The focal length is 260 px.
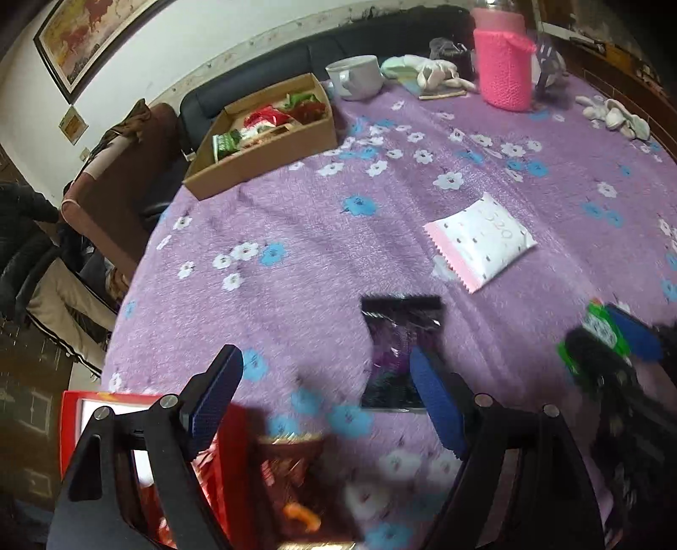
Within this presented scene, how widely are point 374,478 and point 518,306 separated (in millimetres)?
123

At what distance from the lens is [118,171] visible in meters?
0.860

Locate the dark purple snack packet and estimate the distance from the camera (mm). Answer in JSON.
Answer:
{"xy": [400, 338], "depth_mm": 126}

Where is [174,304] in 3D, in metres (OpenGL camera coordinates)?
(-0.139, -0.025, -0.211)

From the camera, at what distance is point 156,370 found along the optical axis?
178mm

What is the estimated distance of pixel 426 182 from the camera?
19.3 cm

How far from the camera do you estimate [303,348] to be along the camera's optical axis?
153 mm

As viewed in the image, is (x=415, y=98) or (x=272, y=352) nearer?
(x=272, y=352)

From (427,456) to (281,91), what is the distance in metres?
0.580

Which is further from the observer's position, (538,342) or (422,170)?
(422,170)

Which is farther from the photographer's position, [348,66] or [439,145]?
[348,66]

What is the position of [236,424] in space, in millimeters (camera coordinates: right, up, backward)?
(-50, -82, -123)

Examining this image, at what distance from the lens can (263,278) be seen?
0.194 m

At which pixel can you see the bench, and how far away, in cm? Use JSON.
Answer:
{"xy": [296, 219], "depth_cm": 21.8}

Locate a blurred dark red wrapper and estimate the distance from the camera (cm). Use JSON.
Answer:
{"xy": [292, 448], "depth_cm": 11.0}

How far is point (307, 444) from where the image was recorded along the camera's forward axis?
0.110 meters

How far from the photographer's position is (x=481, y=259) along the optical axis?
13.4 cm

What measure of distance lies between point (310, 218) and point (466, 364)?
0.521 ft

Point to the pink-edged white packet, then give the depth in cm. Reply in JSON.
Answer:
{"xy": [480, 238], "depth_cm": 13.7}

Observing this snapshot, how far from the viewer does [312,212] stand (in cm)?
21.6

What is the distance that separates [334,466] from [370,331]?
0.250ft

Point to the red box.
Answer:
(77, 400)
